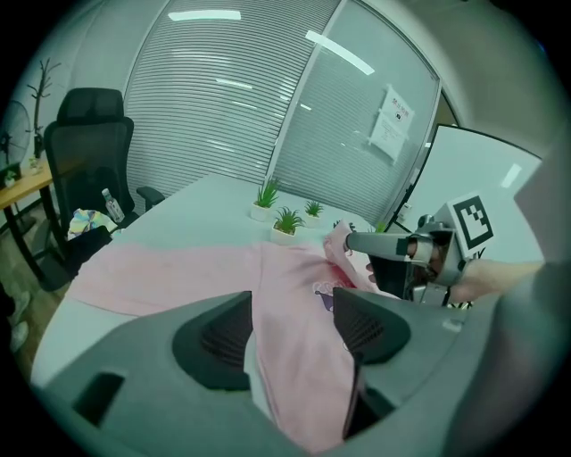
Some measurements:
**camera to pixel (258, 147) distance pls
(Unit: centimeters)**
67.0 cm

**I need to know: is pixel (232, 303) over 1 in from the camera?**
yes

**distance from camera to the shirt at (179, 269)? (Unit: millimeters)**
169 mm

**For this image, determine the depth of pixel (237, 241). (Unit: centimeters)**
27.4 cm

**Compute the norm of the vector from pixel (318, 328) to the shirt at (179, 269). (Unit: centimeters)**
22.8 cm

